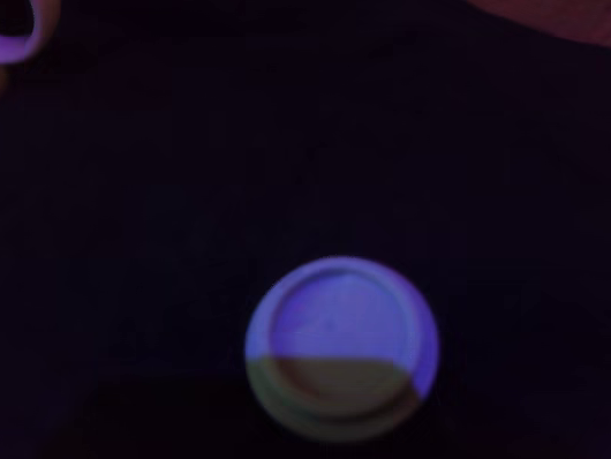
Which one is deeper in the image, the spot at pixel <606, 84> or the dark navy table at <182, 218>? The spot at pixel <606, 84>.
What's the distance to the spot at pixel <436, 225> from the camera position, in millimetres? 163 millimetres.
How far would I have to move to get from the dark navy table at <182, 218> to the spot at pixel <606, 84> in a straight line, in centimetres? 18 centimetres.
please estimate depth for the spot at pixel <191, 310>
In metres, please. 0.14 metres.
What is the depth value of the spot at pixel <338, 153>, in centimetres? 18 centimetres.
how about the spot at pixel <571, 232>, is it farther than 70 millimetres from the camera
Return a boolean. True
